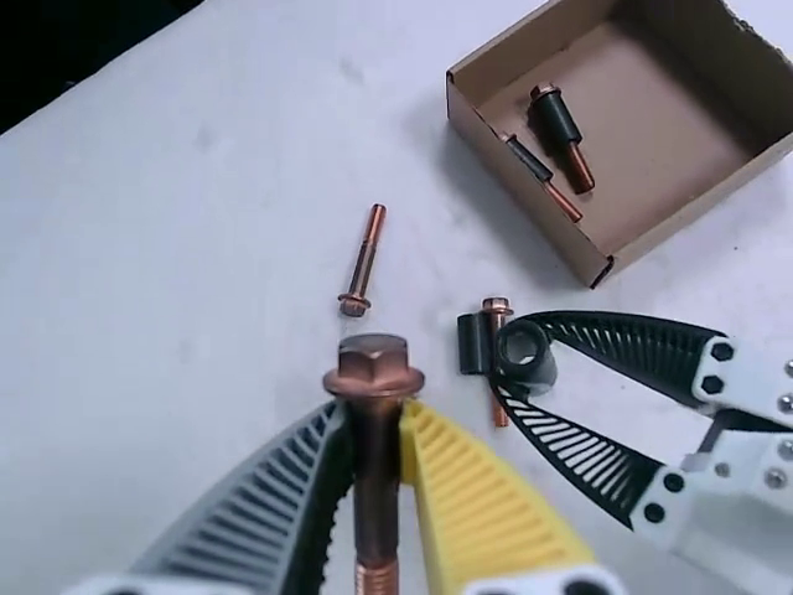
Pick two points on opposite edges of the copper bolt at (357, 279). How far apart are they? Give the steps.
True size ≈ 6.3 cm
Edge pixels: (351, 316), (368, 220)
Size in the image = √((368 - 351)² + (316 - 220)²) = 97 px
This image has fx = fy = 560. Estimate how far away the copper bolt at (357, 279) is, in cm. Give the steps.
Distance from the camera = focal length × true size / size in the image = 560 × 6.3 / 97 = 36.4 cm
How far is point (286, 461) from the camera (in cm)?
10.3
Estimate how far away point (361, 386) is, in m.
0.117
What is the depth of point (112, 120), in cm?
39.8
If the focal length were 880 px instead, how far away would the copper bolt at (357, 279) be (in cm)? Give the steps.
Distance from the camera = focal length × true size / size in the image = 880 × 6.3 / 97 = 57.2 cm
